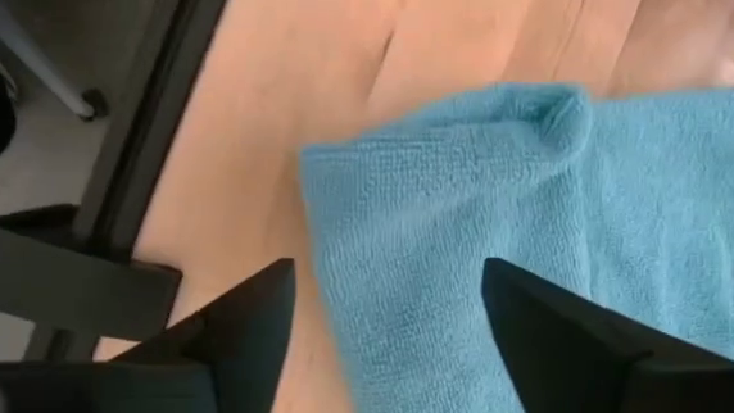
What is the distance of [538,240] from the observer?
0.539 ft

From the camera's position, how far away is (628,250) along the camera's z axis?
185mm

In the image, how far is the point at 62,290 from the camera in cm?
12.9

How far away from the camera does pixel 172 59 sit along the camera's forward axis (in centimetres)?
13.4

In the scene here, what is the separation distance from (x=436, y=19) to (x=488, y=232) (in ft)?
0.267

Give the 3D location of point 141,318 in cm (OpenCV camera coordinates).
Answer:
(-7.6, 3.8, 13.7)

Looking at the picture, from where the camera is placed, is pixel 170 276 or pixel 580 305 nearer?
pixel 580 305

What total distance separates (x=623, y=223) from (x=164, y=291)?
0.186 m

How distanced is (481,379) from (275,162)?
0.114 meters

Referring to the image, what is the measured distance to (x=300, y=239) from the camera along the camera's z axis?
15.2 cm

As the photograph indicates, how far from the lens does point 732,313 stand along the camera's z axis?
204mm

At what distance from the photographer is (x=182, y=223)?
141 millimetres

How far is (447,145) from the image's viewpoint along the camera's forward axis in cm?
13.9

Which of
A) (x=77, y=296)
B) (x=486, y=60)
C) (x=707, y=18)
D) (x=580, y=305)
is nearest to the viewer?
(x=580, y=305)

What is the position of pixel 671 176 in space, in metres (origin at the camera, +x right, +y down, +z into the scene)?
(0.135, -0.013, 0.185)

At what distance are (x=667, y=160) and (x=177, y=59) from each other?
20.2 cm

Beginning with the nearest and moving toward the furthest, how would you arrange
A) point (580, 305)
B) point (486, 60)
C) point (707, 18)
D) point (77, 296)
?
point (580, 305), point (77, 296), point (486, 60), point (707, 18)

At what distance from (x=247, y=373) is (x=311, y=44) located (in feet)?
0.371

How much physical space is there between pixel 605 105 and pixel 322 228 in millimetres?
128

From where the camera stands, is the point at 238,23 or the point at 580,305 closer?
the point at 580,305

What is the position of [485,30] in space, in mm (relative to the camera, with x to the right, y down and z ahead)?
(45, -67, 158)

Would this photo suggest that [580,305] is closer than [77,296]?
Yes

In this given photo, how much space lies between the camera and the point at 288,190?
0.148 meters
